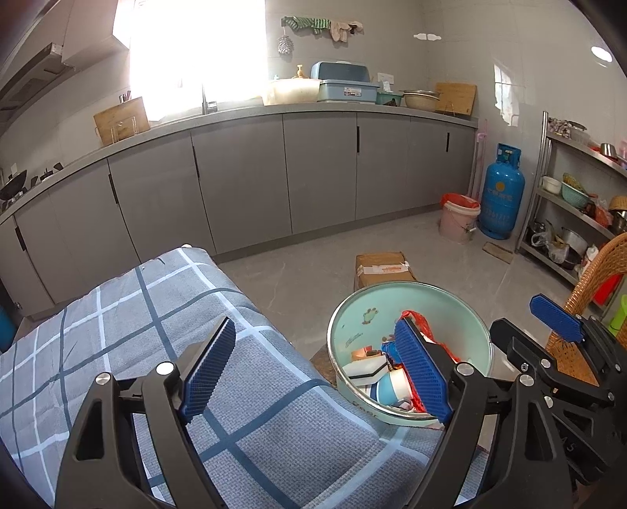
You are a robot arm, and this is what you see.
Which is more close to camera, the basin at pixel x=364, y=324 or the cardboard box at pixel x=381, y=265?
A: the basin
B: the cardboard box
A: the basin
Compute the depth of point x=213, y=218 in camera coordinates.
A: 199 cm
B: 109 cm
C: 60 cm
B: 109 cm
What's the camera's distance to point x=120, y=216?
A: 86 cm
B: 128 cm
C: 190 cm
A: 86 cm
Depth-wise, which is further back, the blue gas cylinder at pixel x=501, y=195 or point x=310, y=387?
A: the blue gas cylinder at pixel x=501, y=195
B: point x=310, y=387
A: the blue gas cylinder at pixel x=501, y=195
